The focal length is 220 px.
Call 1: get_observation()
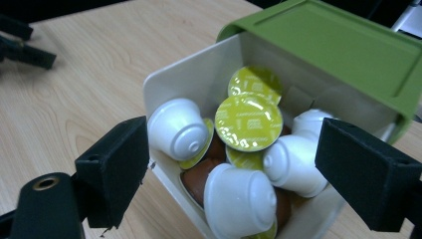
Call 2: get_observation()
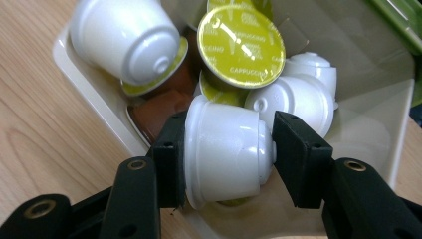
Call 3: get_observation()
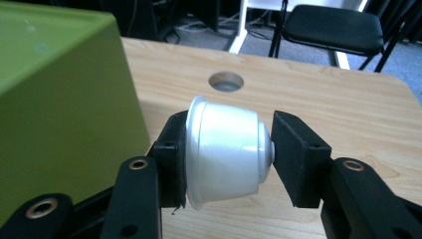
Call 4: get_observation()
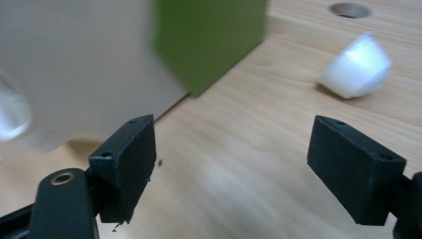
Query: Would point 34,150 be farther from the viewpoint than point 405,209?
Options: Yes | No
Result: Yes
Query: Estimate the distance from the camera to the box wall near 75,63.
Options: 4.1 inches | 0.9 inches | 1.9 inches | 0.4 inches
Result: 4.1 inches
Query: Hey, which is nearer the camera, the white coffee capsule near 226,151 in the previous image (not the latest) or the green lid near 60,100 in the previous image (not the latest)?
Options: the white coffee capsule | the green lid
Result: the white coffee capsule
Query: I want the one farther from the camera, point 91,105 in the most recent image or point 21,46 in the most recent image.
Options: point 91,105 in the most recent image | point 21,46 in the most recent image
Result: point 91,105 in the most recent image
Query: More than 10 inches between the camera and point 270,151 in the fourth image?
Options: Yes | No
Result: No
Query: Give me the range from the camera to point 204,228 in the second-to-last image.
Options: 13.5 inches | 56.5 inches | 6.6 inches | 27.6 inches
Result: 6.6 inches
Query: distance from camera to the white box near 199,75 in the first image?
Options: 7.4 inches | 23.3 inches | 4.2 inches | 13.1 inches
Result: 7.4 inches
